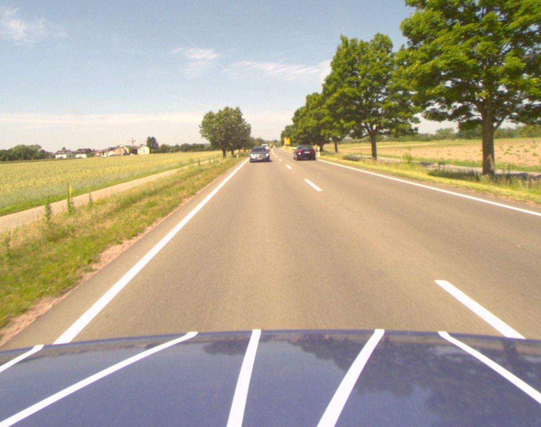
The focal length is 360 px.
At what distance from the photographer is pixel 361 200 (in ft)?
34.9

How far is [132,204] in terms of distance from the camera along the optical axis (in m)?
11.4

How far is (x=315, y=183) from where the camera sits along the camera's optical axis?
15.1 metres

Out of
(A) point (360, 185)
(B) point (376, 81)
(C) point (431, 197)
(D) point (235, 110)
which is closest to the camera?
(C) point (431, 197)

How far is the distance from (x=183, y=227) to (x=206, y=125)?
151ft

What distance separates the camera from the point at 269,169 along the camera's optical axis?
2469cm

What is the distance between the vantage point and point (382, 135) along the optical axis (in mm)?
30520

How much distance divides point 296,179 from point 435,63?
7.59 meters

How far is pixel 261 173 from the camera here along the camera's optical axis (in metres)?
21.3

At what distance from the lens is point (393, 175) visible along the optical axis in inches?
699

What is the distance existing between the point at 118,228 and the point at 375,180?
1098 cm

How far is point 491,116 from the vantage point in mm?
14703

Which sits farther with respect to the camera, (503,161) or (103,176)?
(503,161)

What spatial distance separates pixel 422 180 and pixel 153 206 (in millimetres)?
10980

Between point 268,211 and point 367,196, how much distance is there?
3.75m

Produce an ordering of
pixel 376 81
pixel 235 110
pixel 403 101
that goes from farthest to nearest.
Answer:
pixel 235 110
pixel 376 81
pixel 403 101

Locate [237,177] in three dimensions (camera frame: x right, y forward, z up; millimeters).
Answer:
(-1753, 18863, 1931)

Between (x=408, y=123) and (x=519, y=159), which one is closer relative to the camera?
(x=408, y=123)

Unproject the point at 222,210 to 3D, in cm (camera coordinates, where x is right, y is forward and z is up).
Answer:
(-128, 954, 10)

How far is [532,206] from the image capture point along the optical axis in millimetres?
9297

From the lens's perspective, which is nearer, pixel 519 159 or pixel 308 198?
pixel 308 198

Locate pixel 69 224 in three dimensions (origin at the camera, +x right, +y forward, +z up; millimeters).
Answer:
(-4802, 8637, -238)

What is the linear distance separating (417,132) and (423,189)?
19.4 metres
